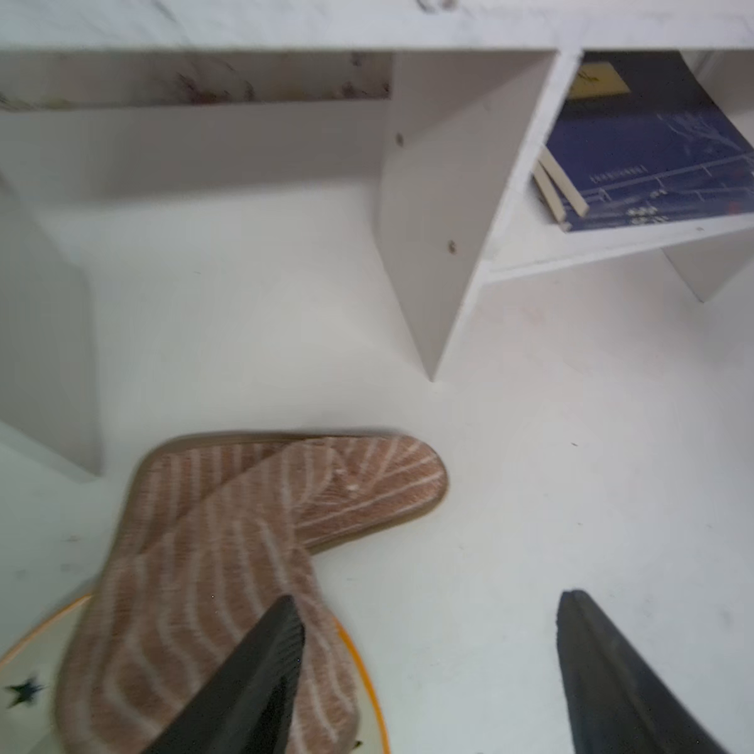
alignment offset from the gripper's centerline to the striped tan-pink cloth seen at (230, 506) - 12.4 cm to the left; 9.5 cm down
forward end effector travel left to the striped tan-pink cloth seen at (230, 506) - 13.1 cm
